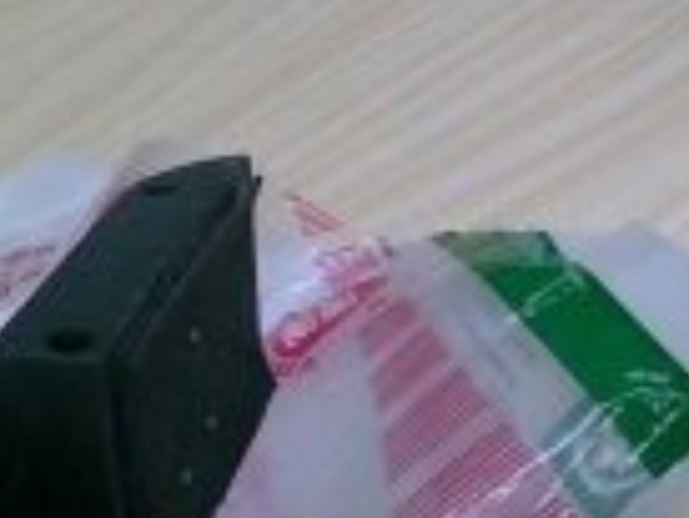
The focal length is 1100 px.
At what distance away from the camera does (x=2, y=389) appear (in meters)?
0.077

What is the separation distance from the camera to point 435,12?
283 millimetres

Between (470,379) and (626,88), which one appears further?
(626,88)

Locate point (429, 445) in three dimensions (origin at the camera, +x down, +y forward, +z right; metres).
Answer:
(0.025, 0.148, 0.012)

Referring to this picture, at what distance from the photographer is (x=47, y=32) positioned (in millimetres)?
311

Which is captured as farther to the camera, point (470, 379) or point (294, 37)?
point (294, 37)

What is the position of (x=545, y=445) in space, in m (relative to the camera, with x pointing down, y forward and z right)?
(0.024, 0.139, 0.026)

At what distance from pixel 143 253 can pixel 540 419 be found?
7.1 centimetres

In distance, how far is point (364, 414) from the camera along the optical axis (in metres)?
0.160

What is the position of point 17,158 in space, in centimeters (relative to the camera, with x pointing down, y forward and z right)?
(-2.5, 28.2, -7.9)

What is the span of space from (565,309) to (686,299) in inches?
0.69

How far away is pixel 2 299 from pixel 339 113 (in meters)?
0.103

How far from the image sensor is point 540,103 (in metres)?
0.255

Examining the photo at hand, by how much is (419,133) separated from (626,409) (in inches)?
5.17

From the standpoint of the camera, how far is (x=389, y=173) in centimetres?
25.2

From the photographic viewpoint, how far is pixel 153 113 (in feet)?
0.922

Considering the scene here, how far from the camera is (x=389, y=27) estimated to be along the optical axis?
0.283 metres

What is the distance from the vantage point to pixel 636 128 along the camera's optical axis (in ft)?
0.801

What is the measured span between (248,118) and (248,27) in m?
0.034

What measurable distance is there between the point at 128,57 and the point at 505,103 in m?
0.104
